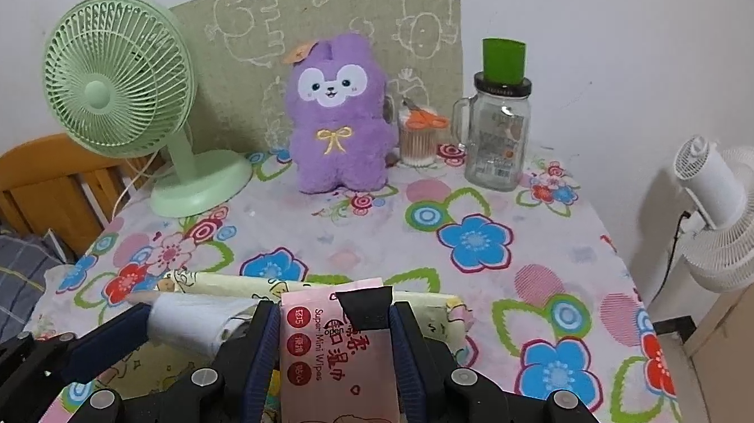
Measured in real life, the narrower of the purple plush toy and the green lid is the green lid.
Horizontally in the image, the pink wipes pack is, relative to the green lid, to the left.
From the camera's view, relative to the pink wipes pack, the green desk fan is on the left.
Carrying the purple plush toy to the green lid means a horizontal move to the right in the frame.
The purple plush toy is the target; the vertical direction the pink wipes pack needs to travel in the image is up.
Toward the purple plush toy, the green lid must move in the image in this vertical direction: down.
